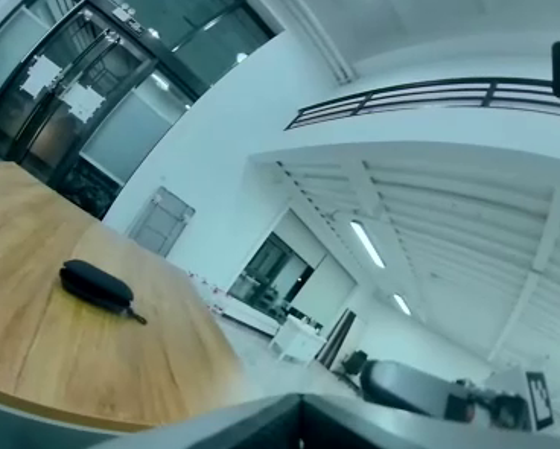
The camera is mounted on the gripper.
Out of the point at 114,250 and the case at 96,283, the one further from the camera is the point at 114,250.
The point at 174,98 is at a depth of 3.24 m.
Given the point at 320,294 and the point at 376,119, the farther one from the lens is the point at 320,294.
